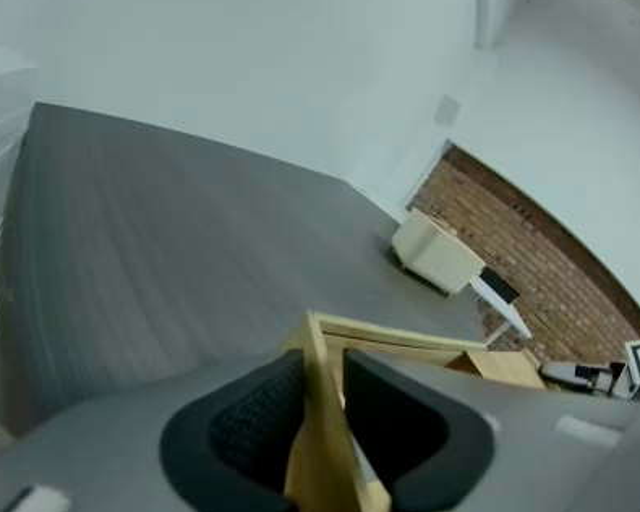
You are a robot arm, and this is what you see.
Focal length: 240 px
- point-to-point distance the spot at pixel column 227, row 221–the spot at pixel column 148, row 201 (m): 0.098
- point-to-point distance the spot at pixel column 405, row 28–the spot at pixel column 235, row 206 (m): 0.956
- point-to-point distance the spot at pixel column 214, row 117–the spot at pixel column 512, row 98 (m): 1.982
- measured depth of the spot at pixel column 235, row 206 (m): 0.342
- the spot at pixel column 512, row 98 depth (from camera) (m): 1.278
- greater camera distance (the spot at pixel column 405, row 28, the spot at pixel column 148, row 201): spot at pixel column 405, row 28
